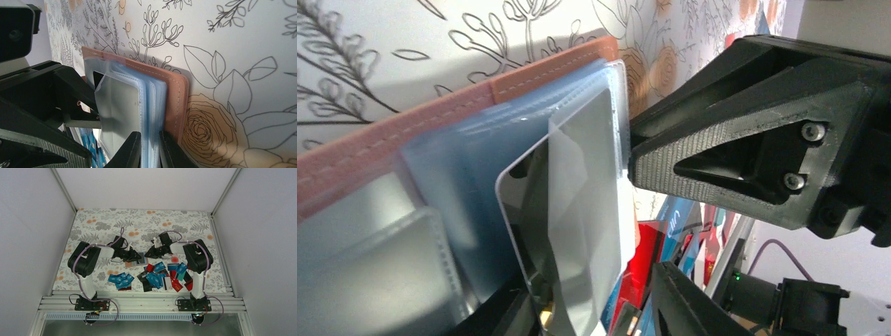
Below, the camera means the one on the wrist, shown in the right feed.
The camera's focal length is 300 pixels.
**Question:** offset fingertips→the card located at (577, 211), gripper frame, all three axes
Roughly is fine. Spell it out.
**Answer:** left: one centimetre; up: two centimetres; forward: one centimetre

